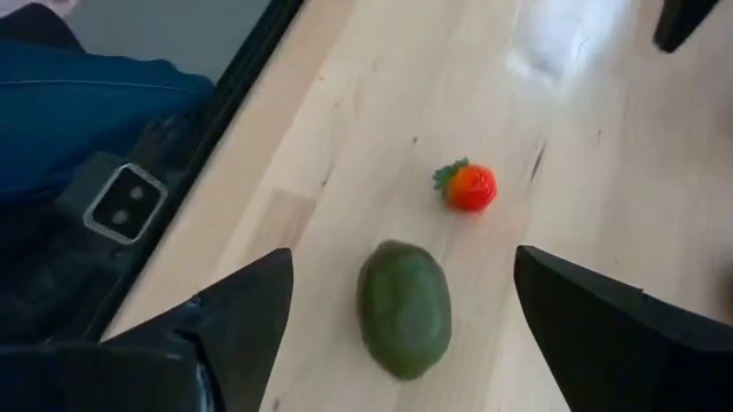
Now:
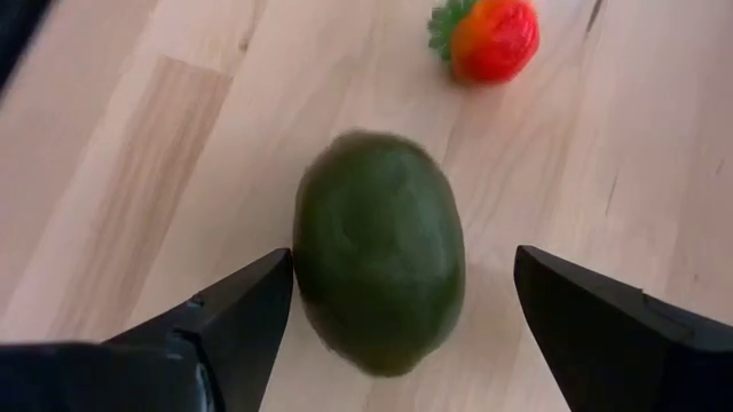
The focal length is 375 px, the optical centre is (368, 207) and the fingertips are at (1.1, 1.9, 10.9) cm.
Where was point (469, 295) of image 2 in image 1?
[455, 338]
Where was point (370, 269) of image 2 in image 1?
[400, 318]
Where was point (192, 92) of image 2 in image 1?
[291, 210]
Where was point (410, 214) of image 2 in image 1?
[421, 290]
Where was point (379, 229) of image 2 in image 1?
[405, 296]
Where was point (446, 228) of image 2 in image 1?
[440, 299]
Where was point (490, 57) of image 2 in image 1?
[469, 199]
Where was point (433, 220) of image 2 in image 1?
[433, 294]
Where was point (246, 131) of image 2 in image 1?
[323, 235]
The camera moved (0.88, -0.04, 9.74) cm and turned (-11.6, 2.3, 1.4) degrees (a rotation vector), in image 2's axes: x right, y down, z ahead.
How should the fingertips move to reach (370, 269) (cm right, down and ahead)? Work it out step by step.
Same point in image 1: (400, 318)
Lens distortion: small
With the camera's turn undone = (400, 318) rotated by (11.6, -2.3, -1.4) degrees = (386, 238)
Disparity in y = 238 - 269 = -31 px
Pixels from centre = 238 - 207 = 31 px
Depth = (focal length · move down - pixels from centre · move ahead) / disparity = (375 · (-0.04) - 31 · 9.74) / (-31) = (-15 - 301.94) / (-31) = -316.94 / (-31) = 10.2 cm
Right of the camera = (x - centre x) · depth / focal length = (370 - 368) · 10.2 / 375 = 0.1 cm
Down from the camera = (y - centre y) · depth / focal length = (269 - 207) · 10.2 / 375 = 1.7 cm
Offset = (right, down, depth) - fingertips = (0.1, 1.7, 10.2) - (1.1, 1.9, 10.9) = (-1.0, -0.2, -0.7) cm
Would closing now pinch that exact spot? yes
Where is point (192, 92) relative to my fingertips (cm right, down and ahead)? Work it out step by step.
Same point in image 1: (291, 210)
Lens distortion: small
With the camera's turn undone = (291, 210) rotated by (11.6, -2.3, -1.4) degrees = (273, 135)
Disparity in x = 273 - 192 = 81 px
Pixels from centre = 273 - 368 = -95 px
Depth = (focal length · move right - pixels from centre · move ahead) / disparity = (375 · 0.88 - (-95) · 9.74) / 81 = (330 - (-925.3)) / 81 = 1255.3 / 81 = 15.5 cm
Right of the camera = (x - centre x) · depth / focal length = (192 - 368) · 15.5 / 375 = -7.3 cm
Down from the camera = (y - centre y) · depth / focal length = (92 - 207) · 15.5 / 375 = -4.8 cm
Offset = (right, down, depth) - fingertips = (-7.3, -4.8, 15.5) - (1.1, 1.9, 10.9) = (-8.4, -6.7, 4.6) cm
Would closing now pinch that exact spot? no
